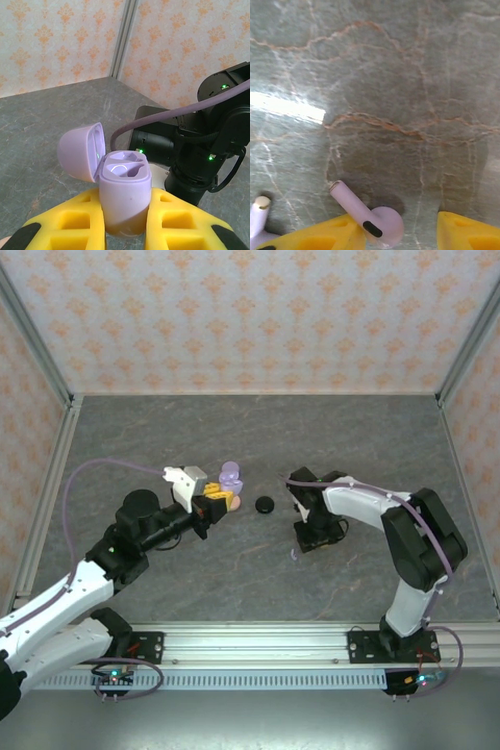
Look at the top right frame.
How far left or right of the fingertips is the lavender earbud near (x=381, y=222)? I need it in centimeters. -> 0.8 cm to the left.
